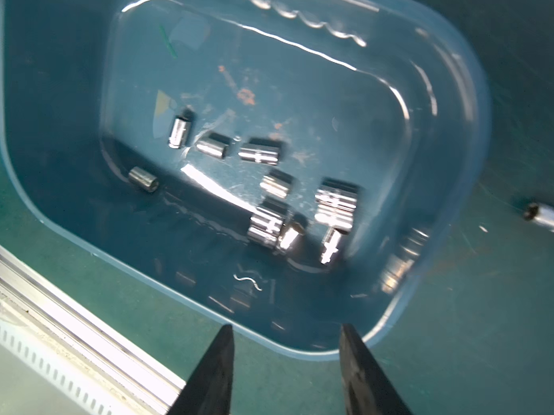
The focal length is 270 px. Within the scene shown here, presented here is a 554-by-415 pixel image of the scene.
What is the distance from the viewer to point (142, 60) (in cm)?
19.2

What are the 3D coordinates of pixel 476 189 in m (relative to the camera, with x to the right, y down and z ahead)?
(0.123, -0.010, 0.164)

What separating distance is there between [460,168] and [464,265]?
100 mm

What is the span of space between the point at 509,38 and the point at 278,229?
0.167 metres

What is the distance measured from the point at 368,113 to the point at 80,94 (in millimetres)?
197

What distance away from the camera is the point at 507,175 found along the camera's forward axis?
0.158 metres

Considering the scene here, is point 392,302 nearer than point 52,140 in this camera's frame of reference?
Yes

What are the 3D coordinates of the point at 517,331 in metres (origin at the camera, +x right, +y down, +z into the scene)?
(0.160, 0.077, 0.180)

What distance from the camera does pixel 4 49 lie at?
139 millimetres

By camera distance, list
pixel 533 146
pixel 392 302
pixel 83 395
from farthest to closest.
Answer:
pixel 83 395
pixel 533 146
pixel 392 302

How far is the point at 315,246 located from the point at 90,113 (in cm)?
19.0

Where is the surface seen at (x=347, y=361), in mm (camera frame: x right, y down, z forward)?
(23, 46, 88)

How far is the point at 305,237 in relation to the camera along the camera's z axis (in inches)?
7.62

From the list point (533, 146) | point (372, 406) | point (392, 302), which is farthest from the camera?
point (533, 146)

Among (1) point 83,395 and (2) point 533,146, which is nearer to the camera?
(2) point 533,146

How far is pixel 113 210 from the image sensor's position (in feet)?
0.637

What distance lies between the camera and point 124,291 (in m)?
0.260

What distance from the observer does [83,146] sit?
20.1 centimetres

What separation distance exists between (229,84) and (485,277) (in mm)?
208

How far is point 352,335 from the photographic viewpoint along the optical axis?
0.301ft

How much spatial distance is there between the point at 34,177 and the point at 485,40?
277 mm

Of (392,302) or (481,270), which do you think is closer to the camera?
(392,302)

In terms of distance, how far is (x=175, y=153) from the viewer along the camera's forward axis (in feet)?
0.674
